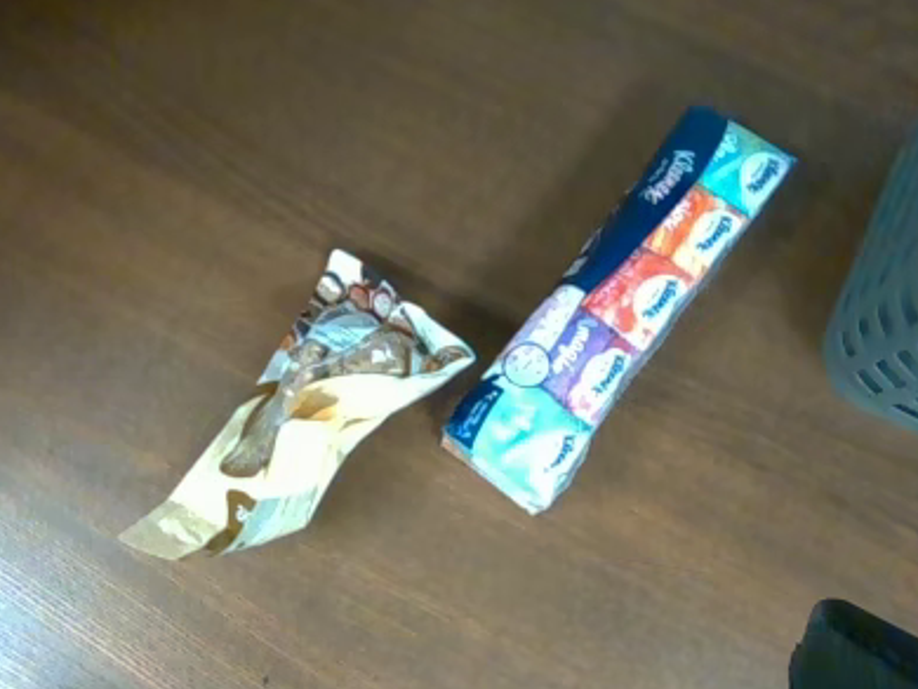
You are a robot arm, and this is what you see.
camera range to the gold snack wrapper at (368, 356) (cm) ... 44
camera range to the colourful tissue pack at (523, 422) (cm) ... 42
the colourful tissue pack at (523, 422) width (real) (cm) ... 7
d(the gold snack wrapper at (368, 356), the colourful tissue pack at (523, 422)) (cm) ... 10
